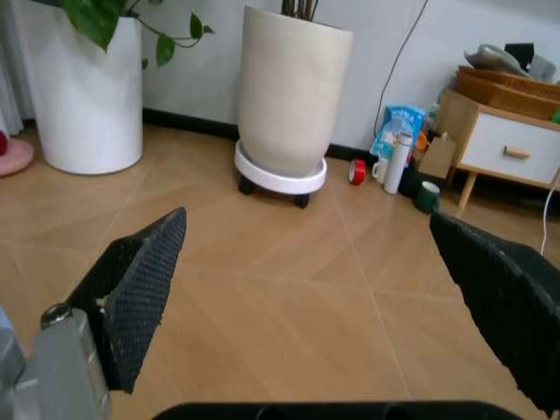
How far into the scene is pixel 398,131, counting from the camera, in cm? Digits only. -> 142.1
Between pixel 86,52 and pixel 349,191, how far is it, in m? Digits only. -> 1.078
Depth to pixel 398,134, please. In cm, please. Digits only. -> 131.0
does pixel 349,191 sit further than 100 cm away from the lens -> yep
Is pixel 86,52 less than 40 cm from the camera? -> nope
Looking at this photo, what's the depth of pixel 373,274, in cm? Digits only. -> 91.9
